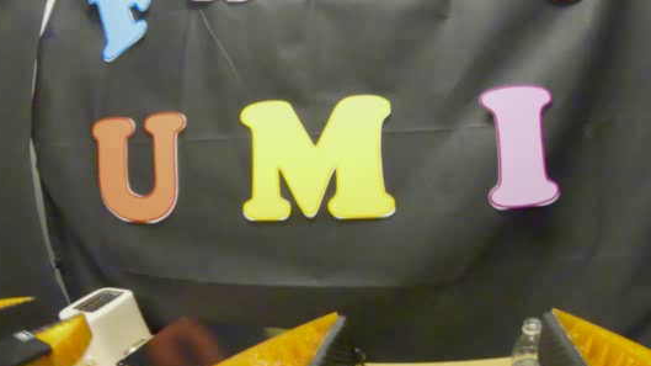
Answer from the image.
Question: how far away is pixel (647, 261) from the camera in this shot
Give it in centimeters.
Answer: 72.5 centimeters

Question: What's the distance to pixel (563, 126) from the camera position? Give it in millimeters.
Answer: 768 millimeters

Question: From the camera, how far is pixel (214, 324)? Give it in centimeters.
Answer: 72.4 centimeters

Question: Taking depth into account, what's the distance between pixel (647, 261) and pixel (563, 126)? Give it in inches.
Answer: 18.6 inches

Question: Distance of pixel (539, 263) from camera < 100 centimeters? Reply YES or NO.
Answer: YES

